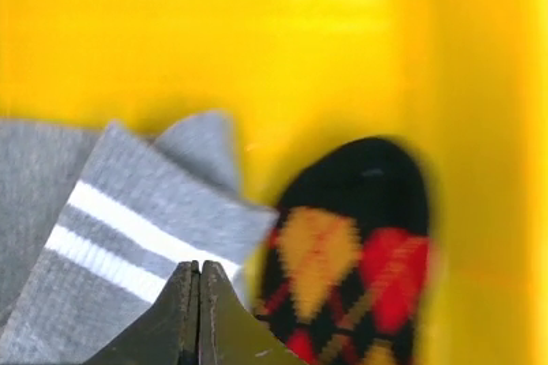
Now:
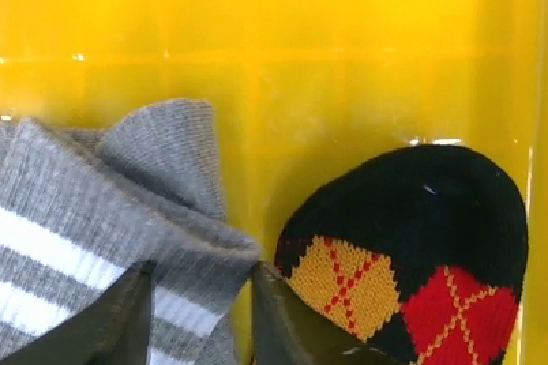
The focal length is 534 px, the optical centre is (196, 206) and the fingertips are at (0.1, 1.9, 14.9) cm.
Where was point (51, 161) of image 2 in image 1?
[130, 151]
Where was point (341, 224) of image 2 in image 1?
[317, 195]
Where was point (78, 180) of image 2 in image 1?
[148, 165]
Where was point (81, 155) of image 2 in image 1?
[152, 147]
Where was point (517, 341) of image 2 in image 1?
[434, 277]
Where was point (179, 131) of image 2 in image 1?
[216, 132]
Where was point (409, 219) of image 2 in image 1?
[360, 193]
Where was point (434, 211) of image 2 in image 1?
[375, 186]
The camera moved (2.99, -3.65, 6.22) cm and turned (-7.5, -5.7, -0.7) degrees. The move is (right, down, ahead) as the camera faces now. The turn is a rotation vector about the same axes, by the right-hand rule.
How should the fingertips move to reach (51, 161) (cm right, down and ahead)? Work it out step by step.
Same point in image 1: (130, 151)
Lens distortion: small
Corrected for the turn = (130, 151) rotated by (7.5, 5.7, 0.7) degrees = (184, 79)
Parallax in x = 184 - 51 = 133 px
Pixels from centre = 184 - 196 = -12 px
Depth = (focal length · move right - pixels from centre · move ahead) / parallax = (534 · 2.99 - (-12) · 6.22) / 133 = (1596.66 - (-74.64)) / 133 = 1671.3 / 133 = 12.6 cm
Right of the camera = (x - centre x) · depth / focal length = (51 - 196) · 12.6 / 534 = -3.4 cm
Down from the camera = (y - centre y) · depth / focal length = (161 - 206) · 12.6 / 534 = -1.1 cm
From the fingertips = (right, down, depth) - fingertips = (-3.4, -1.1, 12.6) - (0.1, 1.9, 14.9) = (-3.5, -3.0, -2.3) cm
If I closed now, would that point be between the fingertips? no
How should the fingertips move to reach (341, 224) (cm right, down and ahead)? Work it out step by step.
Same point in image 1: (317, 195)
Lens distortion: small
Corrected for the turn = (317, 195) rotated by (7.5, 5.7, 0.7) degrees = (377, 125)
Parallax in y = 125 - 224 = -99 px
Pixels from centre = 125 - 206 = -81 px
Depth = (focal length · move down - pixels from centre · move ahead) / parallax = (534 · (-3.65) - (-81) · 6.22) / (-99) = (-1949.1 - (-503.82)) / (-99) = -1445.28 / (-99) = 14.6 cm
Right of the camera = (x - centre x) · depth / focal length = (341 - 196) · 14.6 / 534 = 4.0 cm
Down from the camera = (y - centre y) · depth / focal length = (224 - 206) · 14.6 / 534 = 0.5 cm
From the fingertips = (right, down, depth) - fingertips = (4.0, 0.5, 14.6) - (0.1, 1.9, 14.9) = (3.9, -1.4, -0.3) cm
If I closed now, would that point be between the fingertips? maybe
